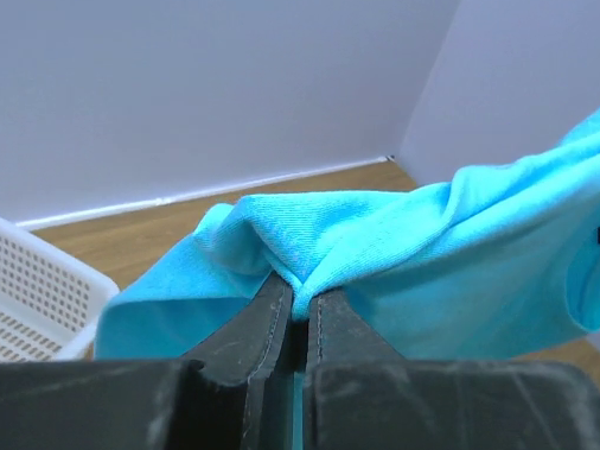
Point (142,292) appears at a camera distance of 148 millimeters.
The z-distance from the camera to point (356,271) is 122 millimeters.
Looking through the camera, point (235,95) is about 751 millimeters away.
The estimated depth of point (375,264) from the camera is 126 millimeters.
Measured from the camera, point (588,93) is 727 millimeters away.
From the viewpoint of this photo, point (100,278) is 516 millimeters away.
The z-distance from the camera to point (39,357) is 540 millimeters.
